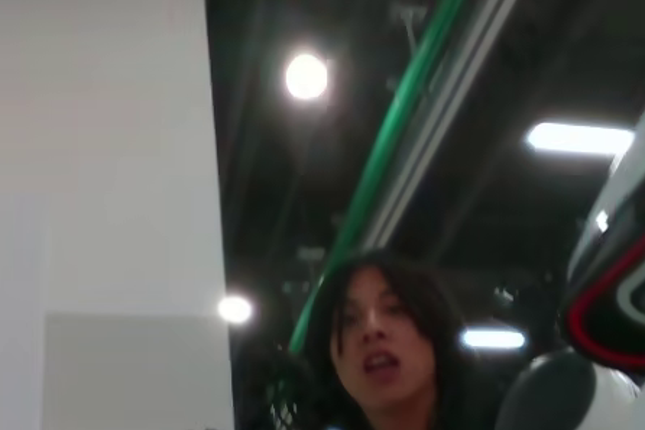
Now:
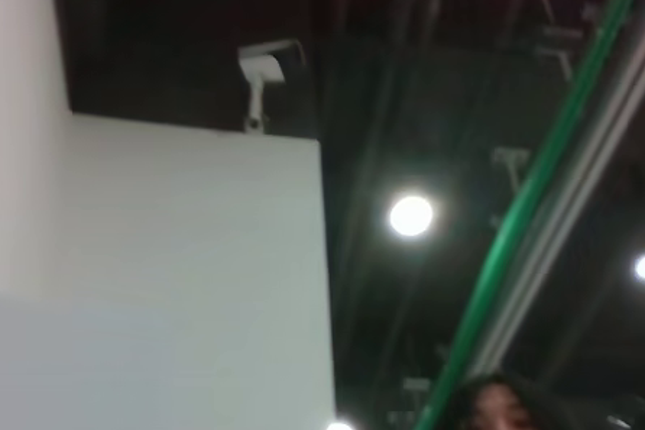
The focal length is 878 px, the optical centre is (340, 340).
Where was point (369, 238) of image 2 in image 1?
[261, 99]
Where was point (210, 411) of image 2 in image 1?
[94, 284]
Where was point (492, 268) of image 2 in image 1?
[388, 134]
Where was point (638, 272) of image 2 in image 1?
[531, 141]
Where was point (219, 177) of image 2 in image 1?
[94, 28]
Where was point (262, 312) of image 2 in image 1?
[147, 178]
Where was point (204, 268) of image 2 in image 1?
[82, 130]
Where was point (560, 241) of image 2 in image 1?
[456, 106]
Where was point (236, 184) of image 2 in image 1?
[114, 37]
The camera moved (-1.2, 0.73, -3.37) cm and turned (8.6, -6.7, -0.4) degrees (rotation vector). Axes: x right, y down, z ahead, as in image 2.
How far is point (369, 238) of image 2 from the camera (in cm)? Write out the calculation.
Match in image 1: (261, 99)
Lens distortion: small
Without the rotation = (261, 99) rotated by (-8.6, 6.7, 0.4) degrees = (366, 237)
Parallax in x = 366 - 369 = -3 px, too small to triangulate
Depth ≈ 424.3 cm
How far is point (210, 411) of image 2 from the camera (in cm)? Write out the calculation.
Match in image 1: (94, 284)
Lens distortion: small
Without the rotation = (94, 284) rotated by (-8.6, 6.7, 0.4) degrees = (201, 415)
Parallax in x = 201 - 210 = -9 px, too small to triangulate
Depth ≈ 208.4 cm
